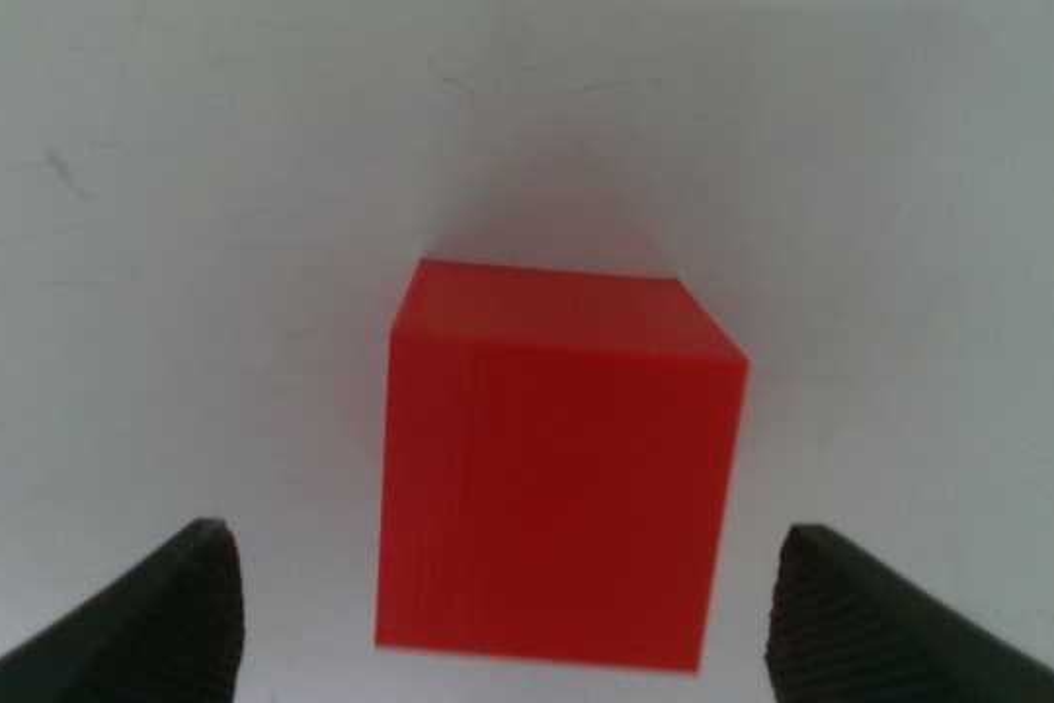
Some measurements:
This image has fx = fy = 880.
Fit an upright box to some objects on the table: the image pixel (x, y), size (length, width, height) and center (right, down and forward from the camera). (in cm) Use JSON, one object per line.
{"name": "red cube", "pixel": [559, 452], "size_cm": [5.0, 4.8, 5.0], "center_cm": [0.2, 1.4, 14.6]}

